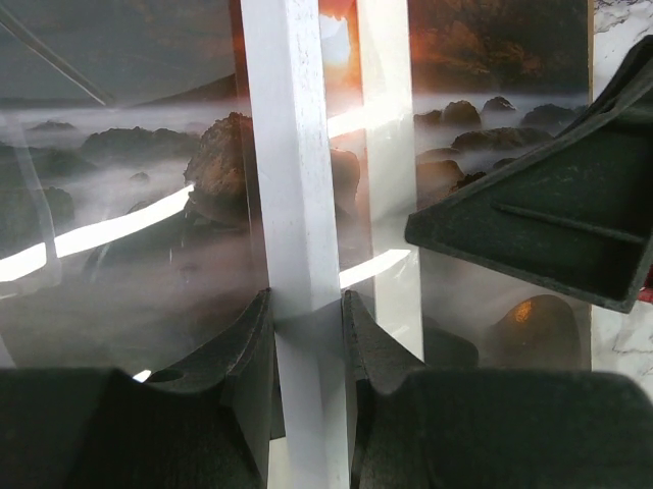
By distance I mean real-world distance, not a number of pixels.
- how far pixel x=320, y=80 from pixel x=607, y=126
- 9.5 centimetres
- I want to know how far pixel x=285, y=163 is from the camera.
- 12.8 centimetres
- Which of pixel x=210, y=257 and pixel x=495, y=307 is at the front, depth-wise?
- pixel x=210, y=257
